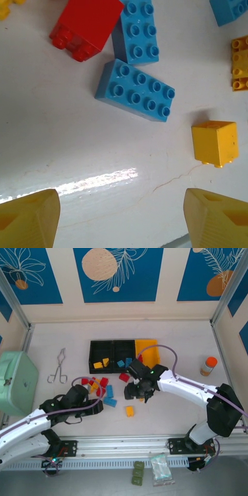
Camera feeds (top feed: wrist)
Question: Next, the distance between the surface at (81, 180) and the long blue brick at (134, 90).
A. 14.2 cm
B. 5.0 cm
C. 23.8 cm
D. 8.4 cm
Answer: D.

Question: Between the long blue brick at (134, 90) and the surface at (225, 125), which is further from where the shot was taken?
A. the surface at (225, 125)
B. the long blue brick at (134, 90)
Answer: A.

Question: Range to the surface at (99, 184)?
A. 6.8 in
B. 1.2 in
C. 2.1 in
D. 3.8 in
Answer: A.

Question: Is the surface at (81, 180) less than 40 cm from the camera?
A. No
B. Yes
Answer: B.

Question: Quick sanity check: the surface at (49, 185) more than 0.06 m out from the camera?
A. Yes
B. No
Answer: A.

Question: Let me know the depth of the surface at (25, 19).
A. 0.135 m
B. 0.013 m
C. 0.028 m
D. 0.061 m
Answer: A.

